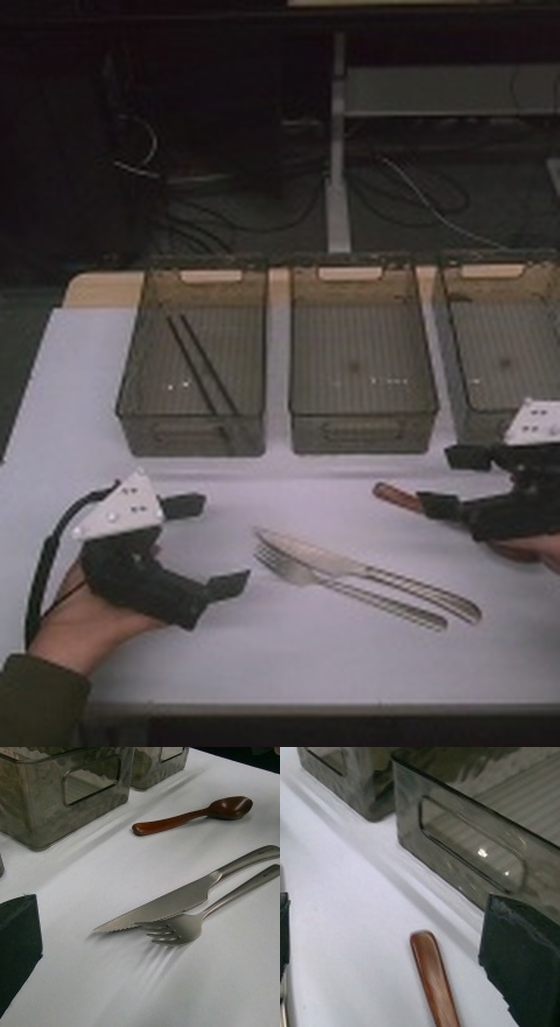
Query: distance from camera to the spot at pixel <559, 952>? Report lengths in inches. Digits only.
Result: 2.9
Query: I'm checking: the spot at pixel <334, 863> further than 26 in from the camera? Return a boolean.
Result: false
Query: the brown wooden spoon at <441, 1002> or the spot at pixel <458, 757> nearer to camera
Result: brown wooden spoon at <441, 1002>
